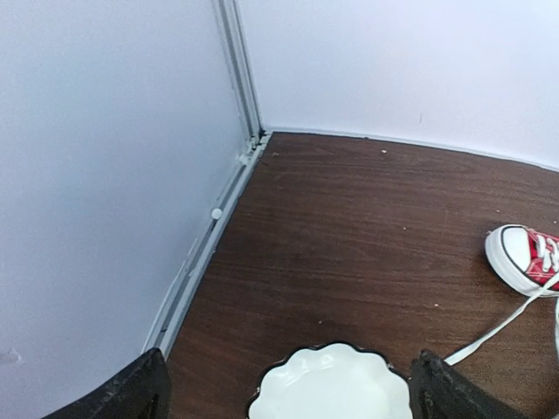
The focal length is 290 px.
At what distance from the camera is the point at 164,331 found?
310mm

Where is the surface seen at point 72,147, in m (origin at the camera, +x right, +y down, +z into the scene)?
(-0.192, -0.063, 0.211)

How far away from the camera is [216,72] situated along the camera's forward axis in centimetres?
42.7

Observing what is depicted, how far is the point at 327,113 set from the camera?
507 millimetres

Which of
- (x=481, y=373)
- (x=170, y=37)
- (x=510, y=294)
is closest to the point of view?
(x=481, y=373)

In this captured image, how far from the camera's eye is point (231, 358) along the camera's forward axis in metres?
0.28

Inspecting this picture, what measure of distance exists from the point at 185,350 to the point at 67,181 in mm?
213

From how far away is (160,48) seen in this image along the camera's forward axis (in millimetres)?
296

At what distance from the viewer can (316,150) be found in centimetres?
48.3

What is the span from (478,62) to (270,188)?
39.0cm

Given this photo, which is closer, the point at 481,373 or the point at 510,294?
the point at 481,373

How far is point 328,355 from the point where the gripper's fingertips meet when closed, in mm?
158

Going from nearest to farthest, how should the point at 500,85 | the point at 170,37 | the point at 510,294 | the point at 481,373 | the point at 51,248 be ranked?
the point at 51,248 → the point at 481,373 → the point at 510,294 → the point at 170,37 → the point at 500,85

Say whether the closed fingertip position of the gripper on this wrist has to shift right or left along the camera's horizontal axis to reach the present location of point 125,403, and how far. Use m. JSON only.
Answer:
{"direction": "left", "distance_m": 0.045}

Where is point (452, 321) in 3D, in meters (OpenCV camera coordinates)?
(0.180, 0.112, 0.271)

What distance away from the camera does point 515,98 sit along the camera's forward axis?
359 millimetres

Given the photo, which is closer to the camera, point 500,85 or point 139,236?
point 139,236

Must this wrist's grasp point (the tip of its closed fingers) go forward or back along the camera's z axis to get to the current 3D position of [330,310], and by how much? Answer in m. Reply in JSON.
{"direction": "forward", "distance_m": 0.211}

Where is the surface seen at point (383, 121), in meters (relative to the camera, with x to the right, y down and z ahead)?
(0.173, -0.172, 0.484)

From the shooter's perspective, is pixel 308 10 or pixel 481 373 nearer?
pixel 481 373

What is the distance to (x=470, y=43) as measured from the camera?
1.085 ft

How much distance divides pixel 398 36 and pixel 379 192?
24.6cm

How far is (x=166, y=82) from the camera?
0.32 meters

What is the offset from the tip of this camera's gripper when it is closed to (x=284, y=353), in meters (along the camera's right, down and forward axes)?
(-0.004, 0.085, 0.186)

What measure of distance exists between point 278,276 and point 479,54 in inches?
17.48

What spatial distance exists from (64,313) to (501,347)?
443mm

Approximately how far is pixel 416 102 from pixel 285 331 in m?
0.41
